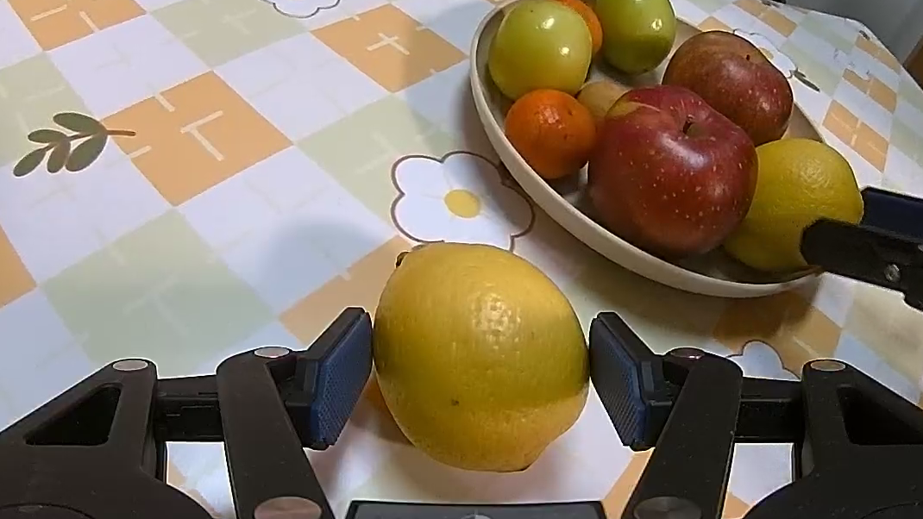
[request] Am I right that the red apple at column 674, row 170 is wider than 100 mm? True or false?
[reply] false
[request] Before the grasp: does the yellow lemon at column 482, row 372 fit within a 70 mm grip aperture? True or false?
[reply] true
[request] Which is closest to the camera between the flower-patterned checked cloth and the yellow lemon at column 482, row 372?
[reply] yellow lemon
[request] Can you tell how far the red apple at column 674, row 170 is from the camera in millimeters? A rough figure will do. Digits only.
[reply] 209
